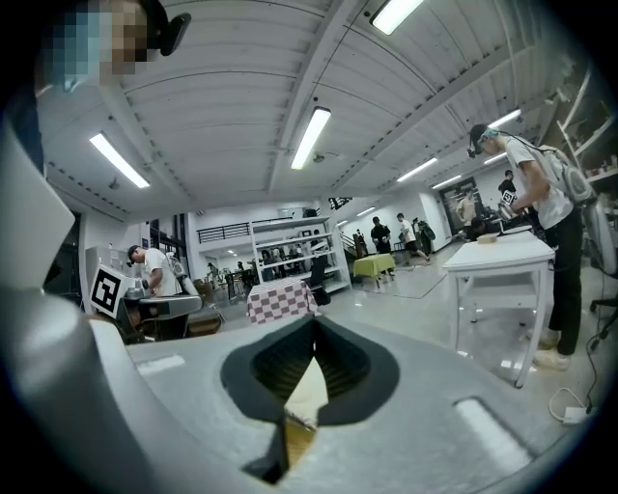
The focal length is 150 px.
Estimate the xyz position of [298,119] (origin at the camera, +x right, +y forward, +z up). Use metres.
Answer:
(-0.197, 1.777, 1.829)

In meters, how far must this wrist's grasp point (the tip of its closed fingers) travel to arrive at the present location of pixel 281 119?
2.47

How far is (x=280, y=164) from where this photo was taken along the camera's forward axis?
2.52 m

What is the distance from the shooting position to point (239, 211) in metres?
5.94

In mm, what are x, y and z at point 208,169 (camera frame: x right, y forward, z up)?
(-1981, 2270, 1404)

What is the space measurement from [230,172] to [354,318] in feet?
11.52

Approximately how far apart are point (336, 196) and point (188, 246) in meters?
6.84

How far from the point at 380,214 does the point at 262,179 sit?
458.5 centimetres

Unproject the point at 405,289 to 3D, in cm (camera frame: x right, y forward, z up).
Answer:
(179.1, 248.1, -90.9)

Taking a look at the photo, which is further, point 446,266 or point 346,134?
point 346,134

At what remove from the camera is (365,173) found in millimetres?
3911

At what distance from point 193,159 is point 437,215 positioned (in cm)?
768.0

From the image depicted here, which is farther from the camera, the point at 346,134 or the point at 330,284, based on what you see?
the point at 330,284

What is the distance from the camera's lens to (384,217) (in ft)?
17.83

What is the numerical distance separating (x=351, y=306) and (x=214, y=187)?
3.89 meters

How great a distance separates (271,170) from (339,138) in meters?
1.50

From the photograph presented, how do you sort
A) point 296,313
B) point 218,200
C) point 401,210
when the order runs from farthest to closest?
point 401,210 > point 218,200 > point 296,313

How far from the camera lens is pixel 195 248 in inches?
223.96

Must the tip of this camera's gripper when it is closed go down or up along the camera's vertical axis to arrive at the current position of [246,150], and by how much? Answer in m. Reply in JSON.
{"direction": "up", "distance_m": 1.651}

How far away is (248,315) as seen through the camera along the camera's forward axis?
53.28 inches

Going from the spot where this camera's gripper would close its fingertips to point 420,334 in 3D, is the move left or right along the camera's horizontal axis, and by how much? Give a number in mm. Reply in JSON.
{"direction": "right", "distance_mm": 1143}

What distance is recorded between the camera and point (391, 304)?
2.11 m

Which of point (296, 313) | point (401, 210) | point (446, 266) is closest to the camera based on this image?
point (446, 266)

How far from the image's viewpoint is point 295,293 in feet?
5.02

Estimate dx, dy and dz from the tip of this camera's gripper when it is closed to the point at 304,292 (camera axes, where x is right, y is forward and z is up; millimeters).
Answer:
(-76, 1456, -498)

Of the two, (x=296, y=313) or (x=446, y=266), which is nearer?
(x=446, y=266)

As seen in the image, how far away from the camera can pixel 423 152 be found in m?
3.02
